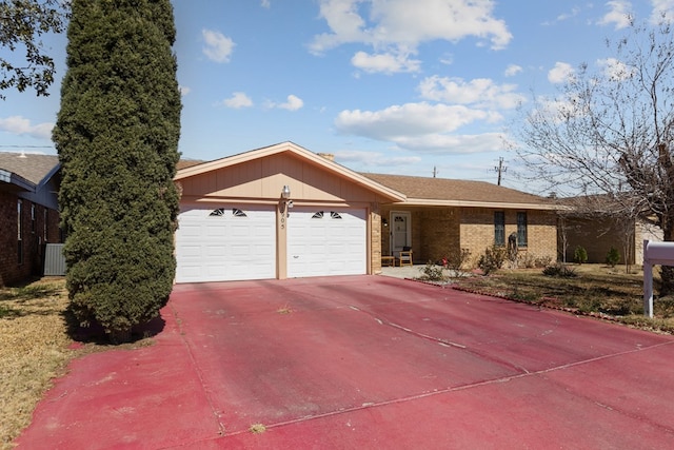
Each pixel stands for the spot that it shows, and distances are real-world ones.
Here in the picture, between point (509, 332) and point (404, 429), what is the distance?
12.8 ft

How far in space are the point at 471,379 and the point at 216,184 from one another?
8748mm

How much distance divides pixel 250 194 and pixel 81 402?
330 inches

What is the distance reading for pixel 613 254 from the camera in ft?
62.0

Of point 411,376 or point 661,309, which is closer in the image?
point 411,376

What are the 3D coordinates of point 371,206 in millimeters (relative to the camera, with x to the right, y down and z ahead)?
(1102, -610, 13914)

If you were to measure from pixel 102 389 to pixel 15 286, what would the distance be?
955 cm

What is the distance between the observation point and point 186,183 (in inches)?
441

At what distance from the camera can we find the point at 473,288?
11125 millimetres

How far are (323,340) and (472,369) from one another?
209cm

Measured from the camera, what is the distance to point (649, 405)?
4.07m

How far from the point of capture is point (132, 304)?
18.1ft

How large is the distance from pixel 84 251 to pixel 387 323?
4.62 metres

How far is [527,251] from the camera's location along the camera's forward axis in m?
18.3

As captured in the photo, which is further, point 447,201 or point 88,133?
point 447,201

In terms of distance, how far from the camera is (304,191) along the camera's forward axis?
502 inches

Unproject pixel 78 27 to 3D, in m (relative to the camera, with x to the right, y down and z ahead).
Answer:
(-3.32, -2.53, 5.55)

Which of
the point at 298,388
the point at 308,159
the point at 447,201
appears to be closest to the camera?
the point at 298,388

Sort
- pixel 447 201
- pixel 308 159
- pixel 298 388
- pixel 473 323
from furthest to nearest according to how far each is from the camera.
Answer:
pixel 447 201 > pixel 308 159 > pixel 473 323 > pixel 298 388

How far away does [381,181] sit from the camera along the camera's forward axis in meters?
17.8

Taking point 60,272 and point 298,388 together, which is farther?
point 60,272

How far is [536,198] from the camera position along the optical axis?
61.3 feet

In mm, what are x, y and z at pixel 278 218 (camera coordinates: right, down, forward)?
(-1688, -183, 12484)
